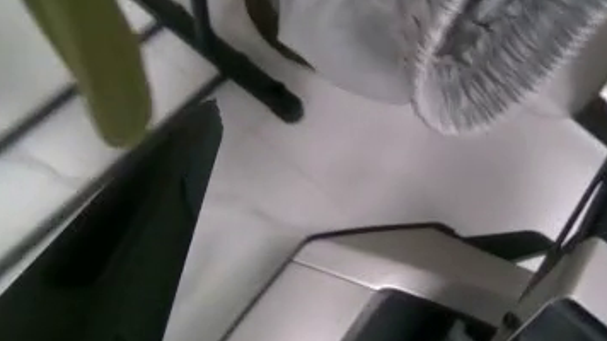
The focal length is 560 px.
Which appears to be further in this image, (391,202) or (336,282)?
(391,202)

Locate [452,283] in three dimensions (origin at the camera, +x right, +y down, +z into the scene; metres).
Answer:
(0.157, 0.119, 0.572)

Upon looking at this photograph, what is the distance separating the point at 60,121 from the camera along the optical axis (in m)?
0.897

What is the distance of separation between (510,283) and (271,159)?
43.4 cm

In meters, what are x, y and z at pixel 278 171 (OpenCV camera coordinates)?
(-0.035, 0.001, 0.887)

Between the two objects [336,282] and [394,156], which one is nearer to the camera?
[336,282]

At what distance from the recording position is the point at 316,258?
574 millimetres

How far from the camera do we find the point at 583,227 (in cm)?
37.1

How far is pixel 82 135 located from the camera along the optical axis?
0.892 meters

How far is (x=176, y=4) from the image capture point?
3.147ft

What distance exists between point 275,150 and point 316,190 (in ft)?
0.299

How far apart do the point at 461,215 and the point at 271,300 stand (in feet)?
1.453

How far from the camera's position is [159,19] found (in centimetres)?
96.1

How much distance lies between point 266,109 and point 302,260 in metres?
0.400

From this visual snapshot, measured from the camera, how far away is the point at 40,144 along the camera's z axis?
2.894 feet

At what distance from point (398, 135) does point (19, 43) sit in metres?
0.625

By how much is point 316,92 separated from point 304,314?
0.467 m

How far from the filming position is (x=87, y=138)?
890 mm

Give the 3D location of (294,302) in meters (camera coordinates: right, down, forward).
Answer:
(-0.006, 0.129, 0.559)

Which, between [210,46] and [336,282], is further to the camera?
[210,46]

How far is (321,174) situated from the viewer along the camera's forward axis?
889 mm
